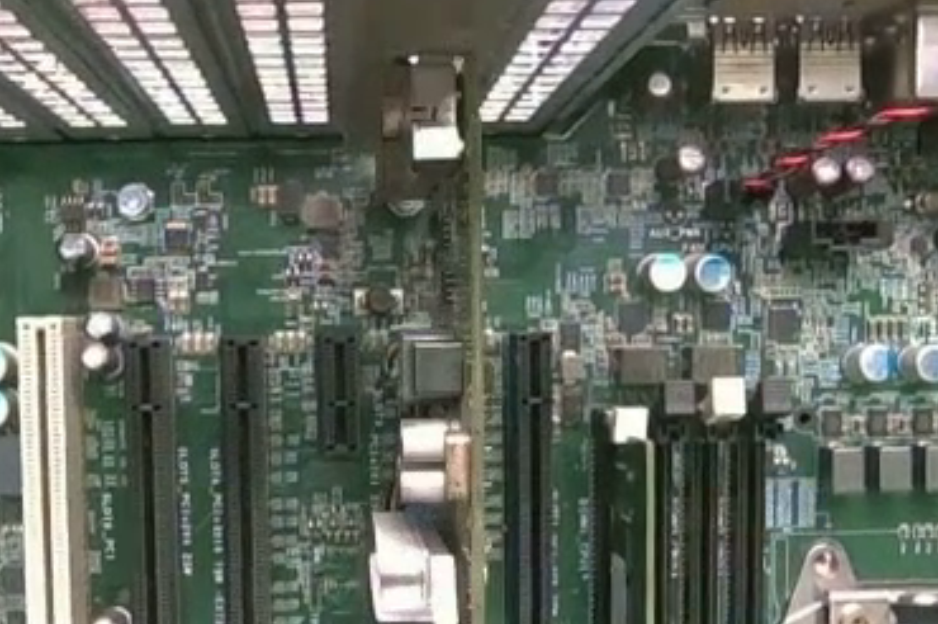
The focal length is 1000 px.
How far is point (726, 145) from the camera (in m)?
0.22
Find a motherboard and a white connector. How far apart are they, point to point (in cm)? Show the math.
Motherboard: pixel (820, 447), depth ~ 22.2 cm
White connector: pixel (46, 341), depth ~ 20.4 cm
Difference across the image ~ 16.9 cm
Depth difference = 22.2 - 20.4 = 1.8 cm
Total distance = sqrt(difference across the image**2 + depth difference**2) = sqrt(16.9**2 + 1.8**2) = 17.0 cm
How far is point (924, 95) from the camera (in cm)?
19.3
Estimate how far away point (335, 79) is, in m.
0.17
